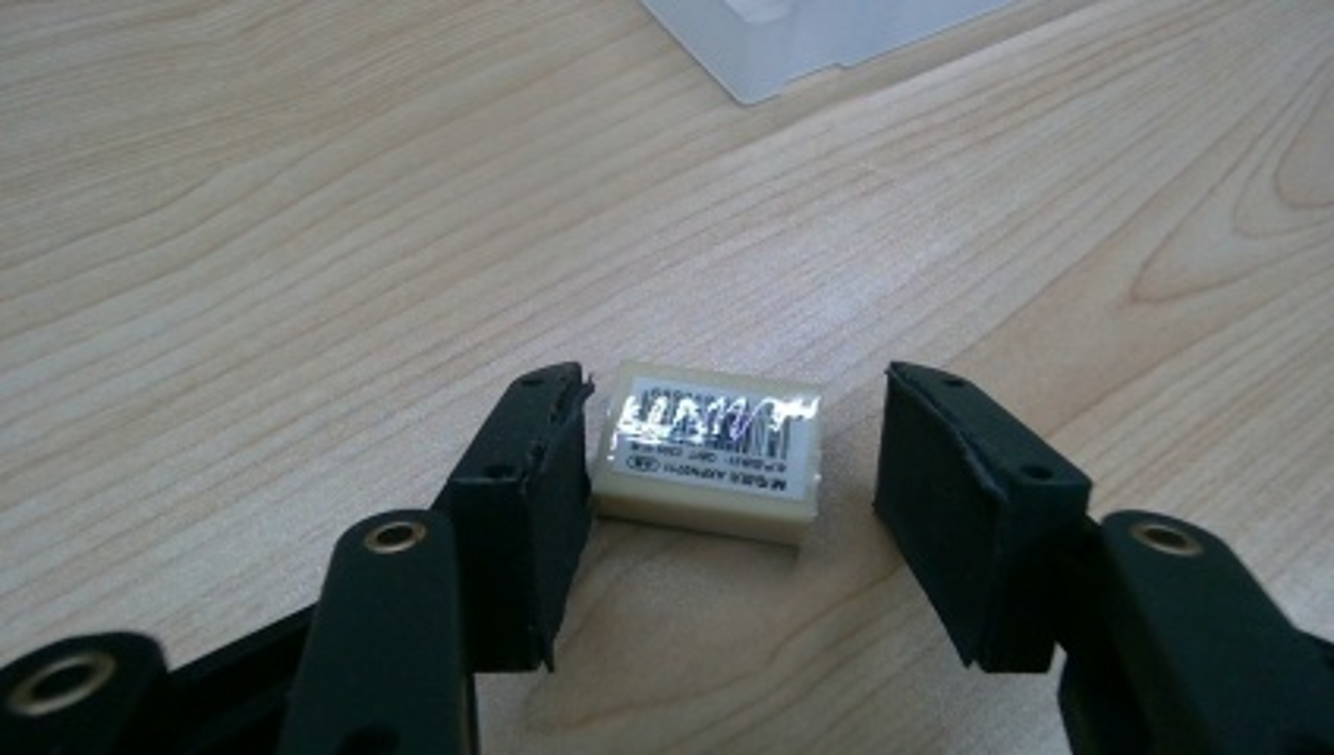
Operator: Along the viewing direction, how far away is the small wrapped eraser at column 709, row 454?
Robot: About 10.1 centimeters from the camera.
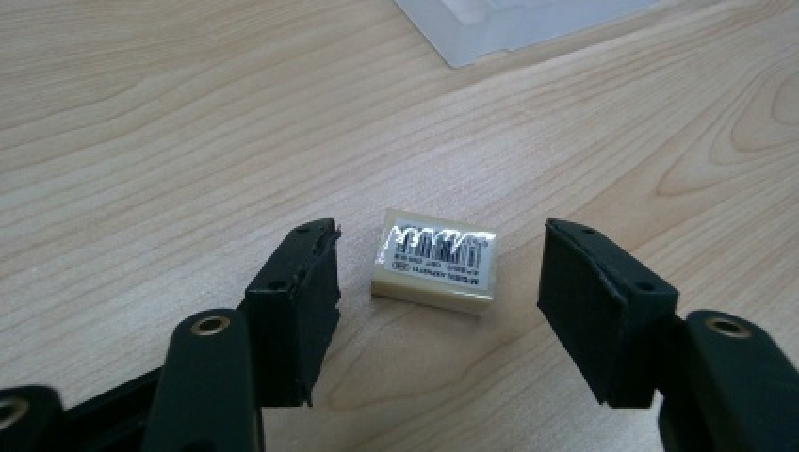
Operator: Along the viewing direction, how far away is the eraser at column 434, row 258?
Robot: About 11.0 centimeters from the camera.
